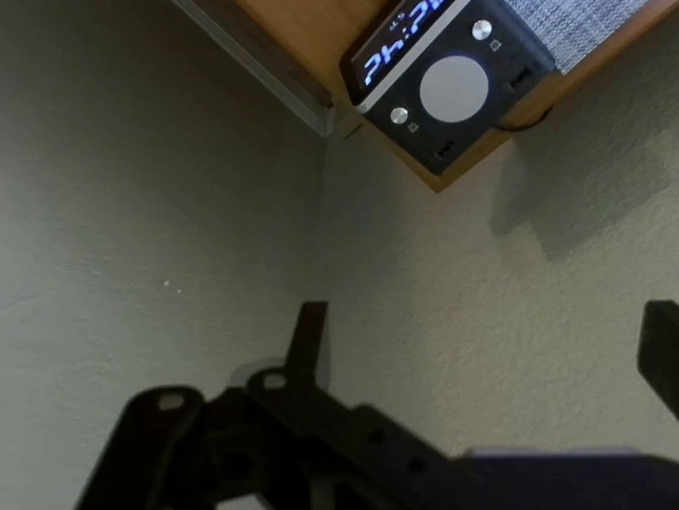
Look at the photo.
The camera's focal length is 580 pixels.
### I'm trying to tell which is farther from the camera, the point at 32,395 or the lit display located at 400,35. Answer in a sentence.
Out of the point at 32,395 and the lit display located at 400,35, the one further from the camera is the point at 32,395.

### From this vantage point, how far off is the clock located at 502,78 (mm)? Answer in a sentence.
The depth of the clock located at 502,78 is 324 millimeters.

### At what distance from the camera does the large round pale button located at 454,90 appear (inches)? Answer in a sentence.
Seen from the camera, the large round pale button located at 454,90 lies at a depth of 12.9 inches.

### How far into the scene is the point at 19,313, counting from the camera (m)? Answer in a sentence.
Measured from the camera, the point at 19,313 is 0.427 meters away.

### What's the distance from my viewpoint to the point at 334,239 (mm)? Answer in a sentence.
From where the picture was taken, the point at 334,239 is about 745 millimeters away.

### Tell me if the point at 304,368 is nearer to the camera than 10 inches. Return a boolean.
true

